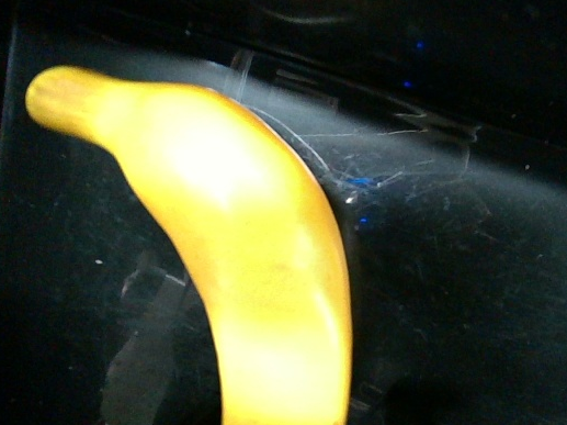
State the gripper-frame displacement from the fingertips to the yellow banana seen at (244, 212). Round it. Use a full sentence.
For the tool tip to get to the yellow banana, move it 1 centimeter left, 7 centimeters up and 6 centimeters back.
